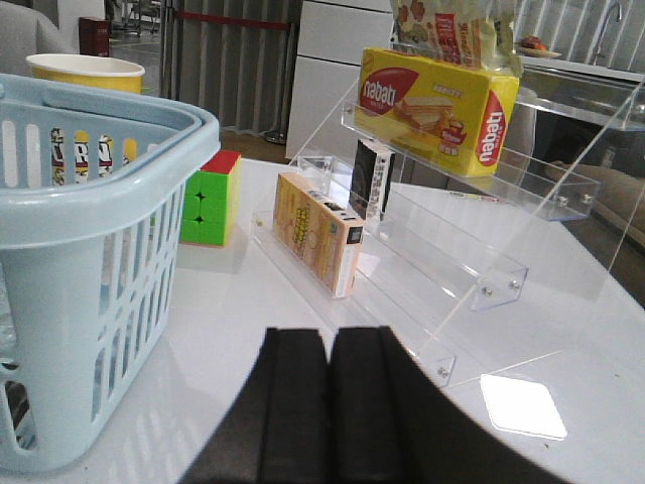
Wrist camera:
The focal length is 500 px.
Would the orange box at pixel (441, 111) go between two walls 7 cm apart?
Nope.
